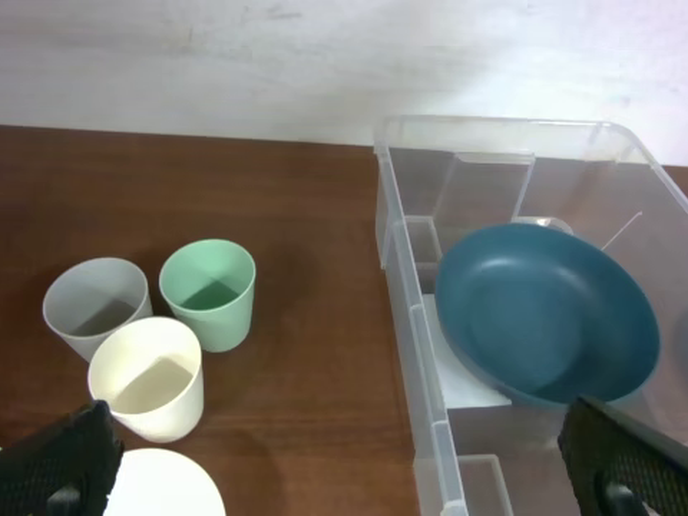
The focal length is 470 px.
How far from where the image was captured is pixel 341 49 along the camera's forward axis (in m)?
0.559

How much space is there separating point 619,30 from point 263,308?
1.728 ft

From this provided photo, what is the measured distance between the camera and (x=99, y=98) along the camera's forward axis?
23.55 inches

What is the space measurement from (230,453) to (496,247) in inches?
12.78

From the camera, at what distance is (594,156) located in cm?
50.9

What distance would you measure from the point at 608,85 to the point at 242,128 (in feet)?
1.588

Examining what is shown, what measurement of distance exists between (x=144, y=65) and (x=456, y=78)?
1.273ft

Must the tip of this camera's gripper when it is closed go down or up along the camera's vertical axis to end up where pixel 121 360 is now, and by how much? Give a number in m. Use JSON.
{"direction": "down", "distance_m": 0.044}

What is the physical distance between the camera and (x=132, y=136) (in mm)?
628

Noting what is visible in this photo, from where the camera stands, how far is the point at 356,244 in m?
0.530

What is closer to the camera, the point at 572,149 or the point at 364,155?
the point at 572,149

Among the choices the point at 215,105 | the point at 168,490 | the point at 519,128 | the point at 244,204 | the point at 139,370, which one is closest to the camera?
the point at 168,490

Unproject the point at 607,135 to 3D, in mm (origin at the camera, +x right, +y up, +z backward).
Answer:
(278, 129, -488)

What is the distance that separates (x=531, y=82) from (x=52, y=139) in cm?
63.0

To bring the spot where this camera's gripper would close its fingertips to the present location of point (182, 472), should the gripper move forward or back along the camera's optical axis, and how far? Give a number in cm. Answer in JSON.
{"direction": "forward", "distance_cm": 22.7}

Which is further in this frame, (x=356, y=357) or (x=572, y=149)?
(x=572, y=149)

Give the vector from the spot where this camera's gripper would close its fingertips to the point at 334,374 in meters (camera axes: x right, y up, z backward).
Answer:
(-0.008, -0.072, -0.328)

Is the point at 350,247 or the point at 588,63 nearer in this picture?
the point at 350,247

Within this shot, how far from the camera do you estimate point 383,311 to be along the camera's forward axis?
18.62 inches

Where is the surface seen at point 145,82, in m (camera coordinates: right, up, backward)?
(-0.250, 0.221, -0.583)

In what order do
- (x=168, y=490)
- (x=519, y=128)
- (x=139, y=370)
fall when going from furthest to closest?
(x=519, y=128) → (x=139, y=370) → (x=168, y=490)

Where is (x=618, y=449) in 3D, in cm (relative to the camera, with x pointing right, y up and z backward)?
(4.6, -3.2, -7.7)

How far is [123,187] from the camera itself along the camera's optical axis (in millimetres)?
563

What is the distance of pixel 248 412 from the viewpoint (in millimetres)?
394

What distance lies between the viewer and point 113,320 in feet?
1.364

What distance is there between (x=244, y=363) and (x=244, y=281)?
0.246 ft

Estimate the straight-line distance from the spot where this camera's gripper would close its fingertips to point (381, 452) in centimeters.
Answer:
31.3
